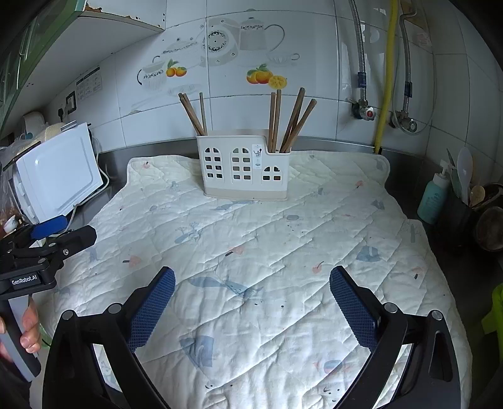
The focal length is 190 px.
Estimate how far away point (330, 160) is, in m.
0.449
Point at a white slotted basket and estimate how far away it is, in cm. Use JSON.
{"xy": [238, 168], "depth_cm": 38.9}
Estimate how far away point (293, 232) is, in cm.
32.8
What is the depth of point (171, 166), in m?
0.520
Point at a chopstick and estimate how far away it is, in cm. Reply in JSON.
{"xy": [311, 105], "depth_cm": 26.1}
